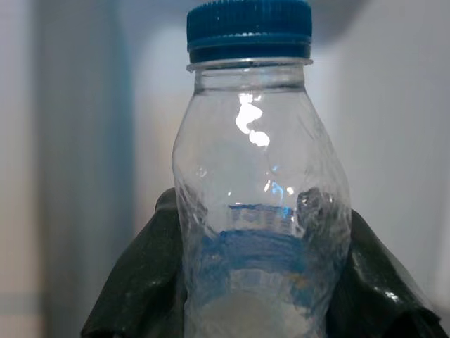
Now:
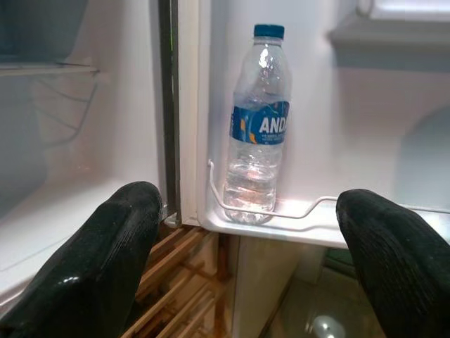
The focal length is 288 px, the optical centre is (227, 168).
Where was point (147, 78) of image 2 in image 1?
out of view
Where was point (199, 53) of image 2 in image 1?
out of view
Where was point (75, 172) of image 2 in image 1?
out of view
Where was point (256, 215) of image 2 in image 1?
out of view
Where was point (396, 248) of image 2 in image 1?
on the gripper
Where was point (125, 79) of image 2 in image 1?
out of view
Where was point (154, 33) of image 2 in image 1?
out of view
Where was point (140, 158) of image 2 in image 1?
out of view
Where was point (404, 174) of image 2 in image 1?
out of view
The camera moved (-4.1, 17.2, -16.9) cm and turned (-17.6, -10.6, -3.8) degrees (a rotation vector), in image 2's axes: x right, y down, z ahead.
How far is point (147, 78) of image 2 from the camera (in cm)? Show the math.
In image 1: out of view, so can't triangulate
Estimated depth ≈ 35.5 cm
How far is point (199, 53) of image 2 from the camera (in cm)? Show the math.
In image 1: out of view, so can't triangulate
Estimated depth ≈ 30.0 cm
